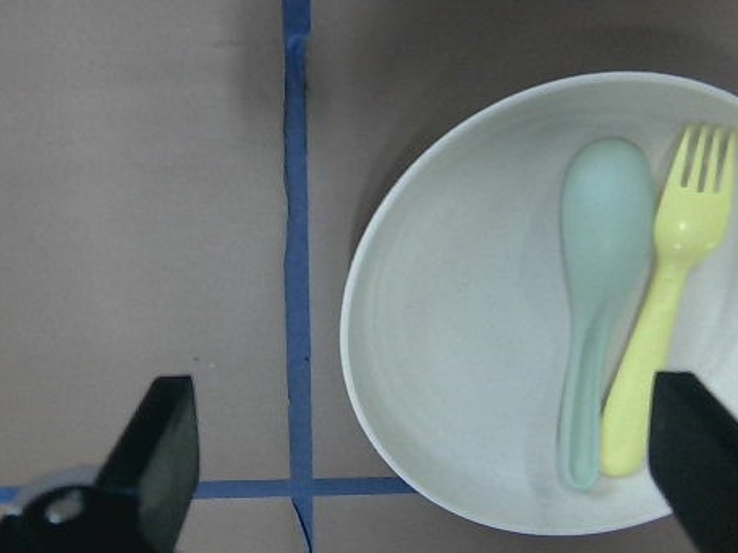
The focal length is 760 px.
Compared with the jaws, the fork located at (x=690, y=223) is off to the right.
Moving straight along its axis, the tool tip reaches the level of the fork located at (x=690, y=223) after 5.2 in.
